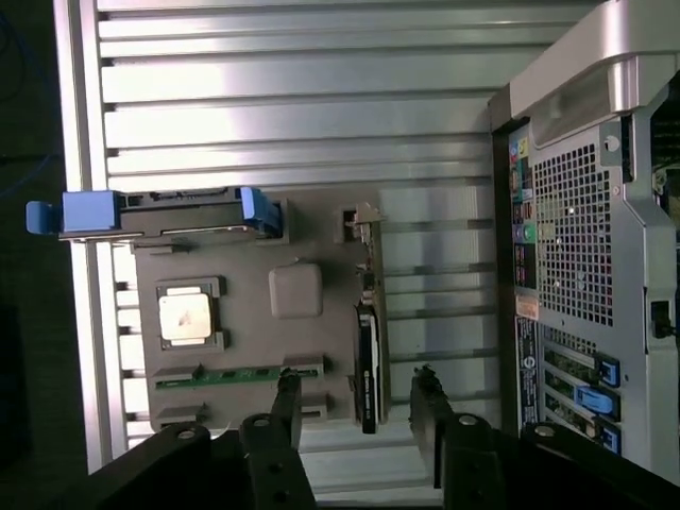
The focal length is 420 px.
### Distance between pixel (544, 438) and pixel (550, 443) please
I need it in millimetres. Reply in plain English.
From pixel (544, 438) to pixel (550, 443) it is 2 millimetres.

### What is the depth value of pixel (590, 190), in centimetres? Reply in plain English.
Pixel (590, 190) appears at a camera distance of 26.3 centimetres.

